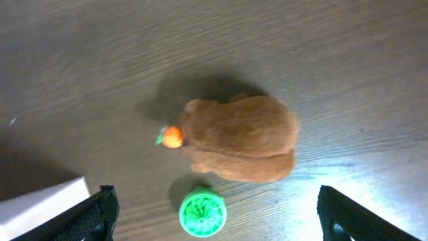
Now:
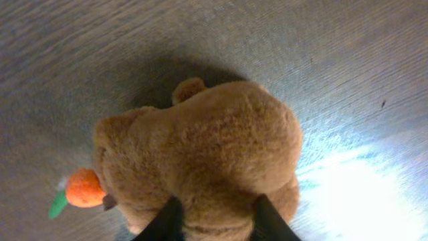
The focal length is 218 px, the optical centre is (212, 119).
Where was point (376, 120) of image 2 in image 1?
[356, 141]
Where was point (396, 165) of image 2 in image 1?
[368, 176]
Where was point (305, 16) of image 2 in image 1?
[316, 68]
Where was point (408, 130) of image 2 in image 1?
[378, 152]
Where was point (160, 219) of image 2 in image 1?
on the gripper
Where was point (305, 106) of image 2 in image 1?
[309, 122]
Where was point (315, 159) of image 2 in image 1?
[312, 159]
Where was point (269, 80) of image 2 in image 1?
[289, 102]
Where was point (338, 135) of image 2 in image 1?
[330, 145]
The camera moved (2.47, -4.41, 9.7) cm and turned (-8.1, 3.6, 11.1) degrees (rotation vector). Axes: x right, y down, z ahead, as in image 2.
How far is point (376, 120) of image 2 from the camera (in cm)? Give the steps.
Same point in image 1: (356, 141)
Lens distortion: small
Corrected for the turn = (356, 141) rotated by (8.1, -3.6, -11.1) degrees = (336, 84)
Shift in x = 336 - 376 = -40 px
Pixels from centre = 336 - 212 = 124 px
Depth = (focal length × move right - pixels from centre × move ahead) / shift = (218 × 2.47 - 124 × 9.7) / (-40) = (538.46 - 1202.8) / (-40) = -664.34 / (-40) = 16.6 cm
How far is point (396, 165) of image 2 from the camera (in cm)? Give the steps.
Same point in image 1: (368, 176)
Lens distortion: small
Corrected for the turn = (368, 176) rotated by (8.1, -3.6, -11.1) degrees = (350, 115)
Shift in y = 115 - 165 = -50 px
Pixels from centre = 115 - 119 = -4 px
Depth = (focal length × move down - pixels from centre × move ahead) / shift = (218 × (-4.41) - (-4) × 9.7) / (-50) = (-961.38 - (-38.8)) / (-50) = -922.58 / (-50) = 18.5 cm
